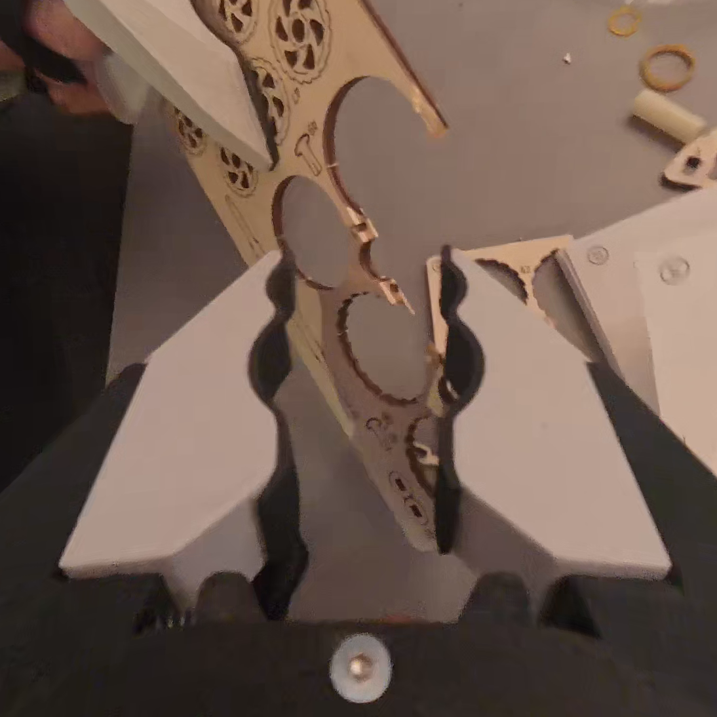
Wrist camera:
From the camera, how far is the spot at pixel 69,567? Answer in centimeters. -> 6.5 cm.
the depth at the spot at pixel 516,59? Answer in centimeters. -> 21.5 cm.
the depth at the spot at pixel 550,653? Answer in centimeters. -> 5.4 cm.
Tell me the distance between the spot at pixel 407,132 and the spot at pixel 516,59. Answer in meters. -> 0.056 m.
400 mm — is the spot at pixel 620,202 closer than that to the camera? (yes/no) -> Yes.
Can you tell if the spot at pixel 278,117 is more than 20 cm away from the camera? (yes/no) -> No.
